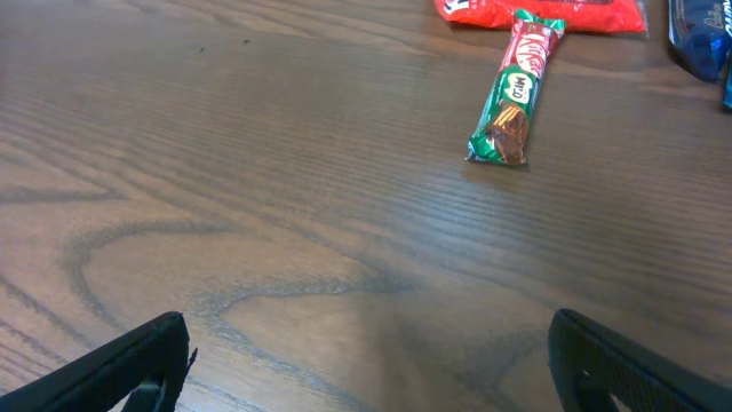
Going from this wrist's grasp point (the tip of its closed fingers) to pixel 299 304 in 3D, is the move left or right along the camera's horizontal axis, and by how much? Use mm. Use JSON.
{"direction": "left", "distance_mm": 33}

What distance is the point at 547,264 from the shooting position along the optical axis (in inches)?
7.66

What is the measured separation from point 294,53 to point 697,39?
0.280m

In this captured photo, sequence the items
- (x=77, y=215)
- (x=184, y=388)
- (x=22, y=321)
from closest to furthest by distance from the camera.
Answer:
(x=184, y=388) → (x=22, y=321) → (x=77, y=215)

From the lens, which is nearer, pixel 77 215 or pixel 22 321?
pixel 22 321

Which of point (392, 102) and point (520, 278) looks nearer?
point (520, 278)

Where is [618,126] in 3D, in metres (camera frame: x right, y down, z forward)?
(0.165, -0.050, 0.238)

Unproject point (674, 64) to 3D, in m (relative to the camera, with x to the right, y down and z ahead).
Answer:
(0.222, -0.099, 0.262)

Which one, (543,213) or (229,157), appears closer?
(543,213)

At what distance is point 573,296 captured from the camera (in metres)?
0.185

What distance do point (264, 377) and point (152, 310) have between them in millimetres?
74

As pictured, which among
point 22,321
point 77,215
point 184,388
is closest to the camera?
point 184,388

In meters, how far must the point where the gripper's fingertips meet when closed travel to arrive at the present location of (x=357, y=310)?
0.097

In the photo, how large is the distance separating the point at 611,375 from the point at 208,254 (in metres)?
0.196

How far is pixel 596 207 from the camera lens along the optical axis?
209 millimetres

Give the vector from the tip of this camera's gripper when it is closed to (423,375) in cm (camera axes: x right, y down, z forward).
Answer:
(2.9, 4.5, 7.7)

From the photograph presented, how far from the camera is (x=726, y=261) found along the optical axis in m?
0.188

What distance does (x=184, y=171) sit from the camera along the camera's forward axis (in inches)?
9.67

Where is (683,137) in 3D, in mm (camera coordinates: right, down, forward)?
(200, -41, 229)

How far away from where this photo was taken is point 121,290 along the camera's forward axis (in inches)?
8.07

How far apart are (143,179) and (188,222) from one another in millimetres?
52

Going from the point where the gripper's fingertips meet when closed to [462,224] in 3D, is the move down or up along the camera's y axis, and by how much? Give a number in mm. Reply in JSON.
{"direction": "up", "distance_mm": 23}

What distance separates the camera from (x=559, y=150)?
0.231 m

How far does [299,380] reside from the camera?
175 mm

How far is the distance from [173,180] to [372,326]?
16.1 centimetres

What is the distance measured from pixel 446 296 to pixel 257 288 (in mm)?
100

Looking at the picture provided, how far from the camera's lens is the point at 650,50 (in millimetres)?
271
